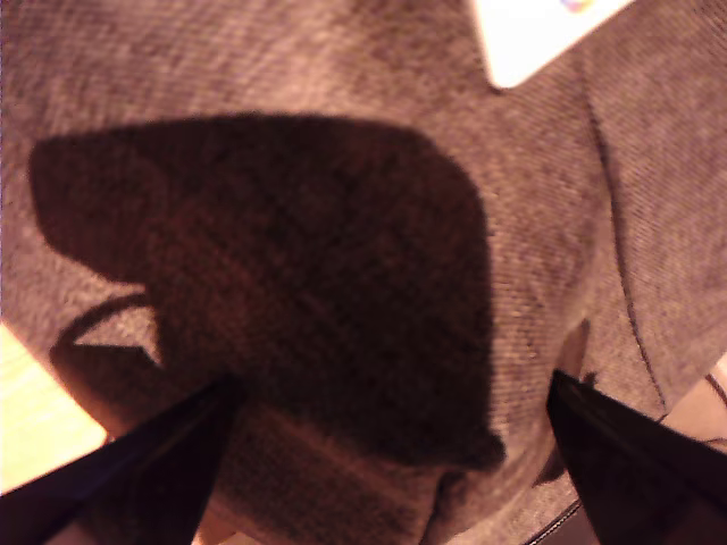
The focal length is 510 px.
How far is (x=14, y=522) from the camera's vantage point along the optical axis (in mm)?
66

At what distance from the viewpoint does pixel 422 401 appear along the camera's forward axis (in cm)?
11.4

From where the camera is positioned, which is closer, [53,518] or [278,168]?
[53,518]

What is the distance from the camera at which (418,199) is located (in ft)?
0.347

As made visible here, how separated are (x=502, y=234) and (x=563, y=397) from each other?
0.138 ft

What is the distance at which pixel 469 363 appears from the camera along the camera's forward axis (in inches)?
4.33

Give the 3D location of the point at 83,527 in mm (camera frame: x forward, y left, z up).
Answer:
(77, 43, -37)

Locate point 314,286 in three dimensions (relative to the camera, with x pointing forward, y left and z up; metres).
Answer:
(0.108, 0.012, -0.002)

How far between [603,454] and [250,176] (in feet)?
0.298

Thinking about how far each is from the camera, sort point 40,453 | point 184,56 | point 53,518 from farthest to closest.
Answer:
point 40,453, point 184,56, point 53,518

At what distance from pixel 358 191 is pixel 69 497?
0.234ft

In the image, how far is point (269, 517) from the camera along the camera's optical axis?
0.134 meters

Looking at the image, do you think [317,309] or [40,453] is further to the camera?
[40,453]

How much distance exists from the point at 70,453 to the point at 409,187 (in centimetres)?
20.0

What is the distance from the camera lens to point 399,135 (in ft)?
0.340

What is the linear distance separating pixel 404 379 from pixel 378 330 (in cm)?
1.3

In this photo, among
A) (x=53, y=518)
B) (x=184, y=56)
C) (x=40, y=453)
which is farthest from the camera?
(x=40, y=453)

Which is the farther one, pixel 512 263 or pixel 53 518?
pixel 512 263

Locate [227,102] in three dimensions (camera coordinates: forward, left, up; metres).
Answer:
(0.100, 0.028, 0.034)

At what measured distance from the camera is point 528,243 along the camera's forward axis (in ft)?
0.371

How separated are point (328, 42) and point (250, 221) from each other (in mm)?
38

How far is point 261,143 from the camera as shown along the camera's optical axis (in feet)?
0.333

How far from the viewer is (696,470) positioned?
0.083 meters
